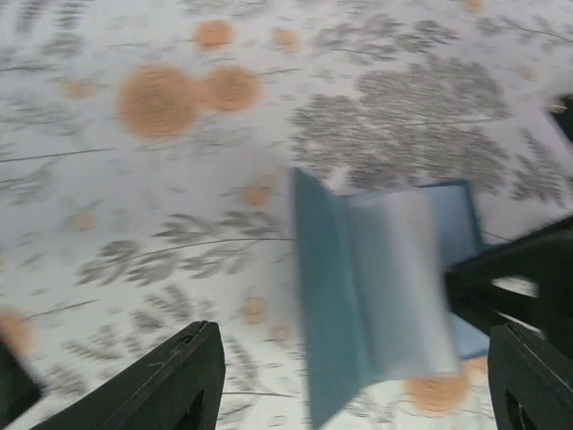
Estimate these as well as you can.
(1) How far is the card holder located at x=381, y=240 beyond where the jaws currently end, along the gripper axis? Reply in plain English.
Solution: About 126 millimeters.
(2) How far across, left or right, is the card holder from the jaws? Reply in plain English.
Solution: For the card holder: 13 millimeters right.
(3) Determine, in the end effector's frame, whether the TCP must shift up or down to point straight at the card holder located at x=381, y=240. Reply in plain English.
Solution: Move the gripper down.
